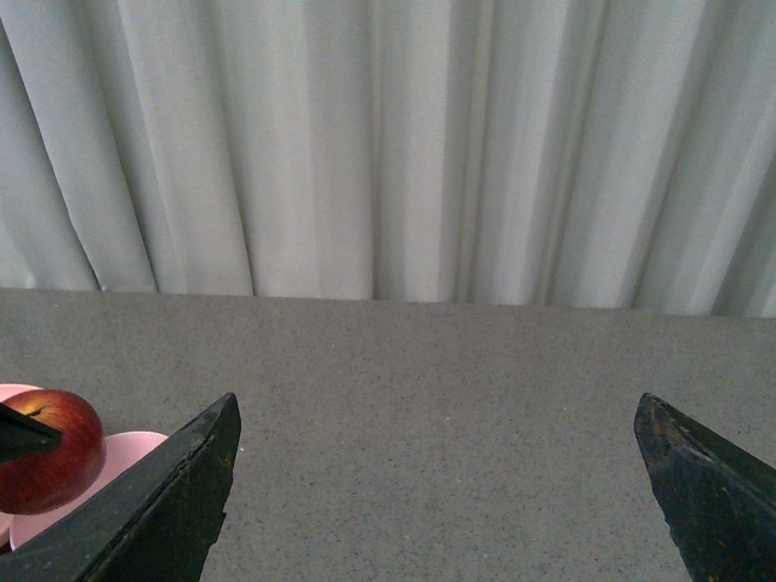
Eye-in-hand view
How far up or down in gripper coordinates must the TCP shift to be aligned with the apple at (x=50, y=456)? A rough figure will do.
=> down by 15cm
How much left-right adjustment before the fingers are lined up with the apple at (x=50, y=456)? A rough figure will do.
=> left by 21cm
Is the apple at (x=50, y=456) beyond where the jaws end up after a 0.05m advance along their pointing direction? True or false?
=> true
